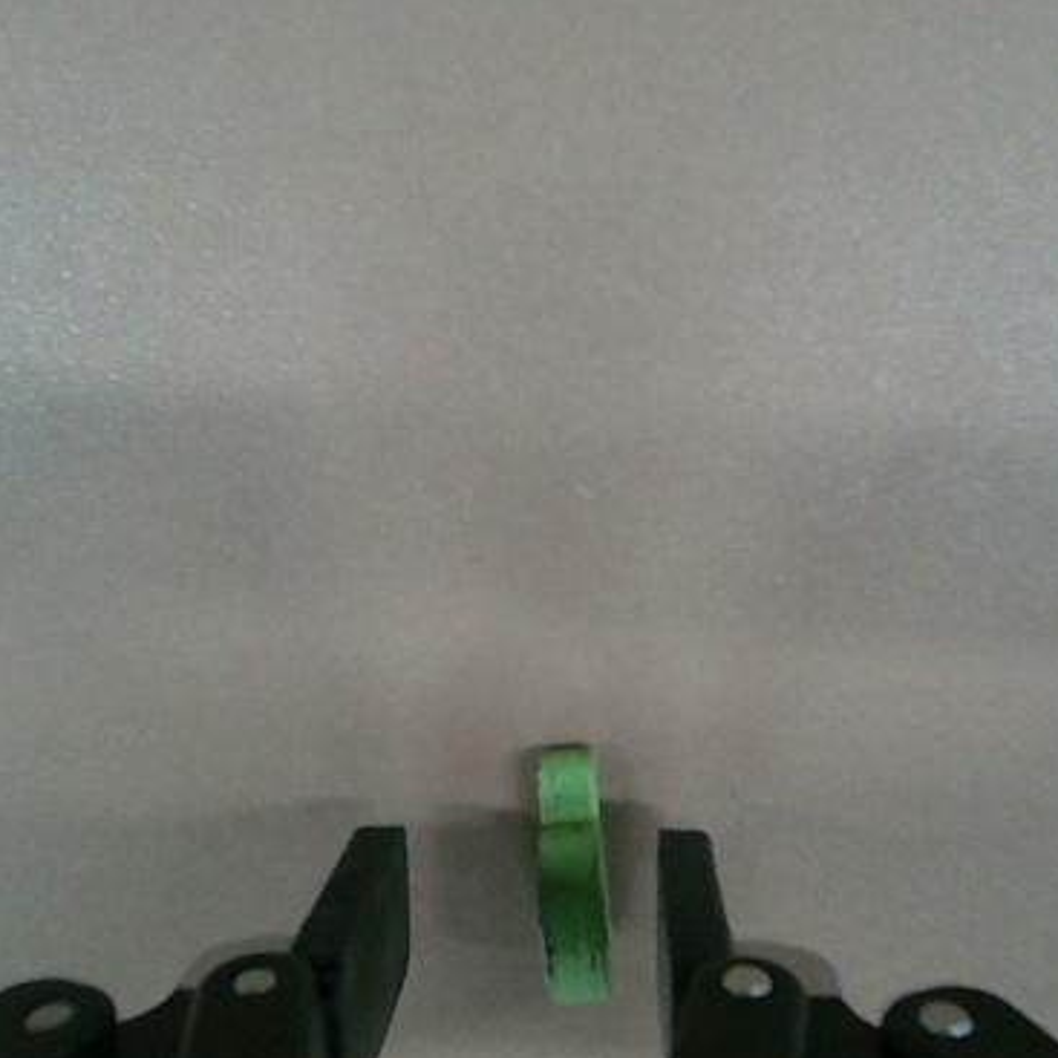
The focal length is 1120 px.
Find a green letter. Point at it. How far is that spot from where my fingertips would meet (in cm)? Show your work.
Where the fingertips would meet: at (527, 933), depth ≈ 16.4 cm
Green letter: at (572, 874), depth ≈ 15.5 cm
Ahead = object depth - fingertip depth = 15.5 - 16.4 = -0.9 cm
Right of the fingertips ≈ 0.7 cm
Down from the fingertips ≈ -1.2 cm
Distance = √(ahead² + right² + down²) = √((-0.9)² + 0.7² + (-1.2)²) = 1.7 cm
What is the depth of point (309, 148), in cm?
15.7
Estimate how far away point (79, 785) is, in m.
0.166
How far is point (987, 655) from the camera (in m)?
0.166
